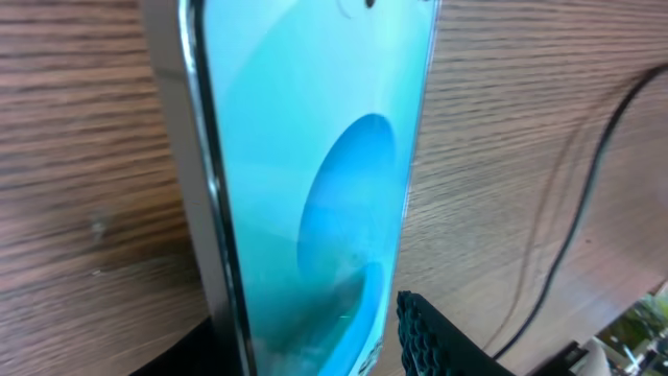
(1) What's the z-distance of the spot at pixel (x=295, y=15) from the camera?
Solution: I'd say 56 millimetres.
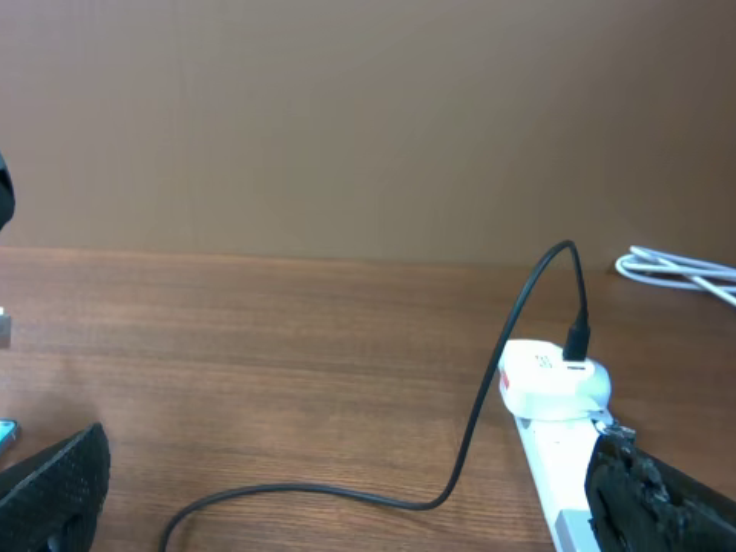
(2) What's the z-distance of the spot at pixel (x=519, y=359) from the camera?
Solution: I'd say 361 millimetres.
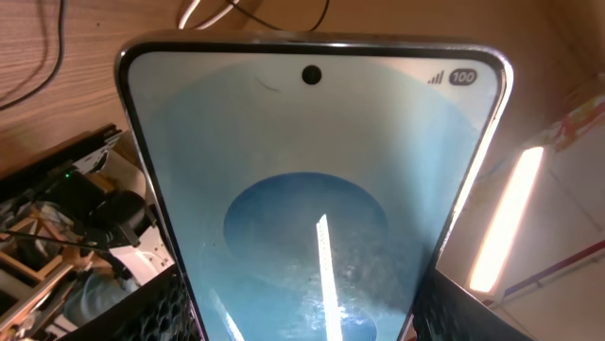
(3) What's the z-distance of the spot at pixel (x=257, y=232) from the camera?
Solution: I'd say 75 millimetres.
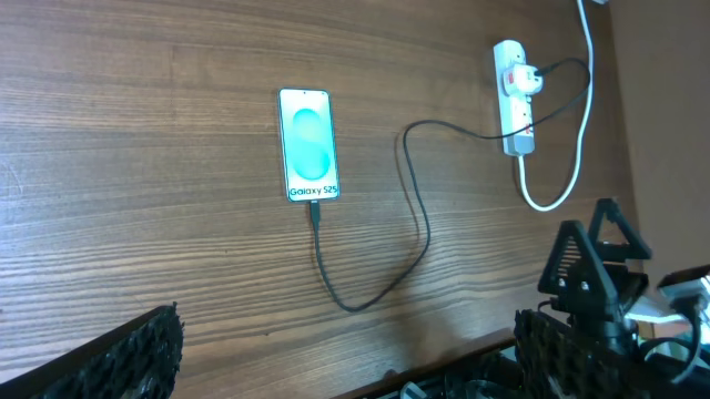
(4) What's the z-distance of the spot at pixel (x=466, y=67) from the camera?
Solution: I'd say 620 millimetres.
